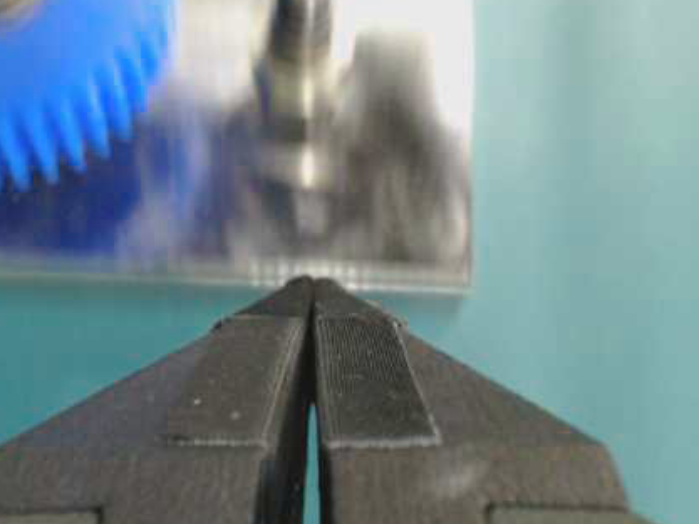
1. What's the distance from my viewpoint to the point at (109, 241)? Use a full sentence.
The camera sees the point at (109, 241) at a depth of 25.8 cm.
2. What's the camera's distance to the point at (215, 14)? Use a full sentence.
The photo places the point at (215, 14) at a depth of 28.3 cm.
3. the depth at the point at (570, 457)? Use a full sentence.
The distance between the lens and the point at (570, 457) is 8.3 cm.
4. distance camera the point at (619, 352)
Use a full sentence.
The point at (619, 352) sits 28.1 cm from the camera.
